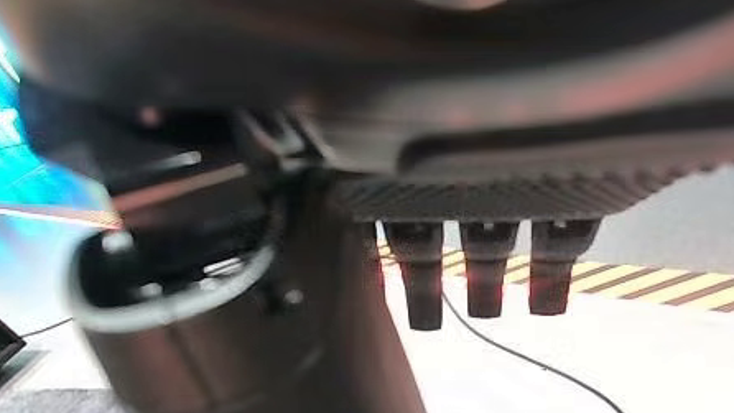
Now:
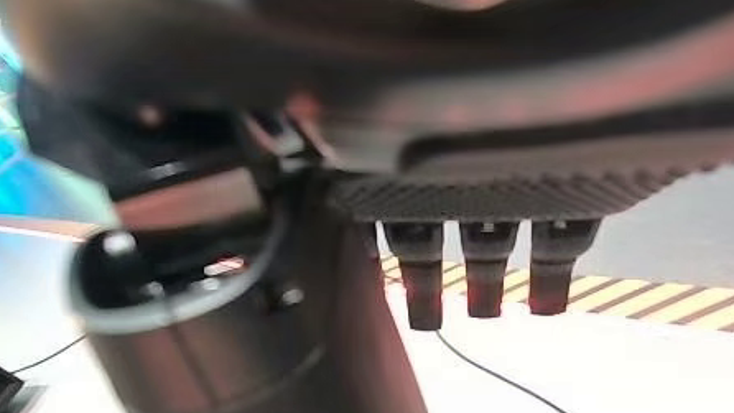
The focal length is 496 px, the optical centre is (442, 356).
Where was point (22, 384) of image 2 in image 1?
[23, 345]
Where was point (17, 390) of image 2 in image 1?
[16, 351]
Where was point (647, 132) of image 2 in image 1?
on the gripper
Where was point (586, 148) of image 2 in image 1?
on the gripper
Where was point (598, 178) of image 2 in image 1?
on the gripper
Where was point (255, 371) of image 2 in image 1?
on the gripper
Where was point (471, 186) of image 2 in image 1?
on the gripper
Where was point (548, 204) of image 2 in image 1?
on the gripper
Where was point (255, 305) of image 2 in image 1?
on the gripper
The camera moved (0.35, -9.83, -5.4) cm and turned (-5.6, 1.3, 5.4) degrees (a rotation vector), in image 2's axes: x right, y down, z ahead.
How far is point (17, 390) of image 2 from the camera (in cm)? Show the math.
Same point in image 1: (16, 351)
Lens distortion: small
With the camera's turn undone = (16, 351) rotated by (5.6, -1.3, -5.4) degrees = (-6, 343)
Shift in y = 343 - 390 = -47 px
Pixels from centre = 343 - 356 = -13 px
Depth = (focal length × move down - pixels from centre × move ahead) / shift = (496 × (-9.83) - (-13) × (-5.4)) / (-47) = (-4875.68 - 70.2) / (-47) = -4945.88 / (-47) = 105.2 cm
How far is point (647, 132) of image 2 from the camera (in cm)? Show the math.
Same point in image 1: it moves with the camera, so can't triangulate
Estimated depth ≈ 5.5 cm
